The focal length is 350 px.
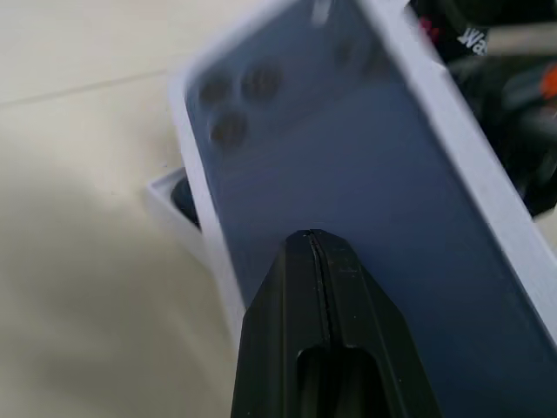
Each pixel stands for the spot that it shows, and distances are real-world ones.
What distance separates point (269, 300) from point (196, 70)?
0.097 m

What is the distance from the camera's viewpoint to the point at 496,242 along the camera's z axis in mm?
78

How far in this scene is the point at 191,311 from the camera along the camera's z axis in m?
0.152

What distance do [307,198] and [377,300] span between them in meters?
0.041

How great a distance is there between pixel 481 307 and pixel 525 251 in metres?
0.016

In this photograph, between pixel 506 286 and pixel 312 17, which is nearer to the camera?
pixel 506 286

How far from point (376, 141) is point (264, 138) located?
0.120 feet

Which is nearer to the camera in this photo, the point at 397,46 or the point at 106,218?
the point at 397,46

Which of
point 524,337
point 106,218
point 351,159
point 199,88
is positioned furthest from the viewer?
point 106,218

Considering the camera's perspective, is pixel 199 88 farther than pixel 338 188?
Yes

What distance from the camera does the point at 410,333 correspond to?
0.065 m

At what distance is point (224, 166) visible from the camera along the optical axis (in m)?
0.118

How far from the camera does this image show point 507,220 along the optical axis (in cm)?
7.8

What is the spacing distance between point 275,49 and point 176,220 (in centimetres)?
10.2

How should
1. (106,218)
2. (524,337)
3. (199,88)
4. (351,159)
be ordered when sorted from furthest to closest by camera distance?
(106,218) > (199,88) > (351,159) > (524,337)

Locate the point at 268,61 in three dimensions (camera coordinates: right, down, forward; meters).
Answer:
(-0.003, -0.051, 0.116)

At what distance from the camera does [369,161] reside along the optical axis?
9.5cm

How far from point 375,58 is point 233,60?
5.2 cm

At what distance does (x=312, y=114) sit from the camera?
4.15 inches

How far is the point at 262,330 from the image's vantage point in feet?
0.210

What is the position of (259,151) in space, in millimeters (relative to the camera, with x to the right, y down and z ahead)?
(-6, -19, 112)

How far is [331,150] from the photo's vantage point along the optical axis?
0.100 metres

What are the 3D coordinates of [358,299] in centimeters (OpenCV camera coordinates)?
(1.6, 1.7, 6.7)
